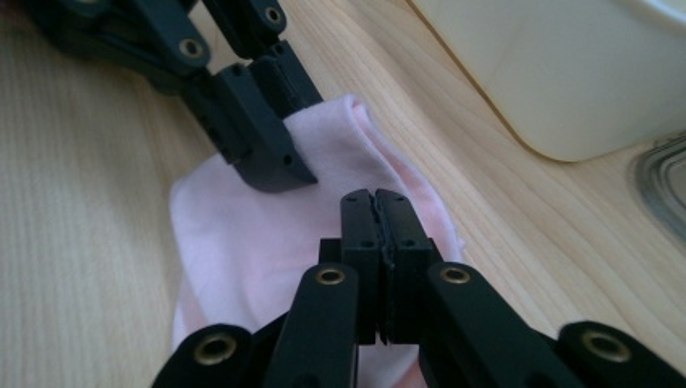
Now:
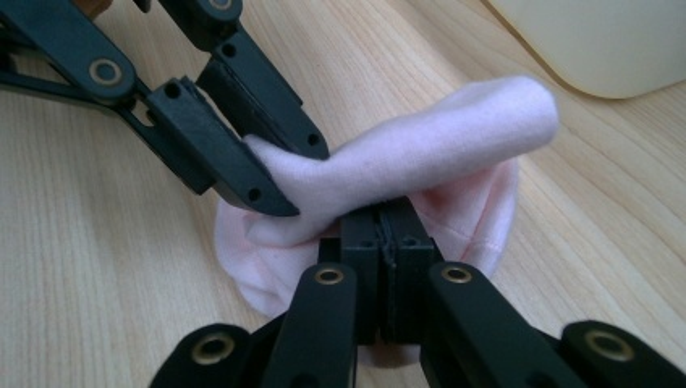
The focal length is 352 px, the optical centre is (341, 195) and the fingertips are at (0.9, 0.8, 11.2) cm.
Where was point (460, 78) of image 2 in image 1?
[436, 132]
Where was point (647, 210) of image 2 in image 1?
[590, 262]
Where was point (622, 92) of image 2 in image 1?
[574, 156]
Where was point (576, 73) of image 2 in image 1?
[537, 137]
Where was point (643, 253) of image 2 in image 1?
[586, 299]
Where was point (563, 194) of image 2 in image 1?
[522, 245]
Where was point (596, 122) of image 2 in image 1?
[550, 181]
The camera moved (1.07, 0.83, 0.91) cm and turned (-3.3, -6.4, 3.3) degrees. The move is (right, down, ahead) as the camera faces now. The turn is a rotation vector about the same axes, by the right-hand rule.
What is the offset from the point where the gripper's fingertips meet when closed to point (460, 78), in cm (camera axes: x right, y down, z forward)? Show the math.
In image 1: (436, 132)
Lens distortion: small
Without the rotation = (436, 132) rotated by (3.3, 6.4, -3.3) degrees = (477, 101)
Parallax in y = 101 - 78 = 23 px
Pixels from centre = 101 - 195 = -94 px
Depth = (focal length * move down - pixels from centre * move ahead) / parallax = (352 * 0.83 - (-94) * 0.91) / 23 = (292.16 - (-85.54)) / 23 = 377.7 / 23 = 16.4 cm
Right of the camera = (x - centre x) * depth / focal length = (460 - 341) * 16.4 / 352 = 5.5 cm
Down from the camera = (y - centre y) * depth / focal length = (78 - 195) * 16.4 / 352 = -5.5 cm
Offset = (right, down, depth) - fingertips = (5.5, -5.5, 16.4) - (0.9, 0.8, 11.2) = (4.6, -6.3, 5.2) cm
Is that point where the fingertips would close? no
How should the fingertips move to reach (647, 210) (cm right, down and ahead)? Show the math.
In image 1: (590, 262)
Lens distortion: small
Without the rotation = (590, 262) rotated by (3.3, 6.4, -3.3) degrees = (655, 230)
Parallax in y = 230 - 210 = 20 px
Pixels from centre = 230 - 195 = 35 px
Depth = (focal length * move down - pixels from centre * move ahead) / parallax = (352 * 0.83 - 35 * 0.91) / 20 = (292.16 - 31.85) / 20 = 260.31 / 20 = 13.0 cm
Right of the camera = (x - centre x) * depth / focal length = (647 - 341) * 13.0 / 352 = 11.3 cm
Down from the camera = (y - centre y) * depth / focal length = (210 - 195) * 13.0 / 352 = 0.6 cm
Offset = (right, down, depth) - fingertips = (11.3, 0.6, 13.0) - (0.9, 0.8, 11.2) = (10.4, -0.2, 1.8) cm
Is that point where the fingertips would close? no
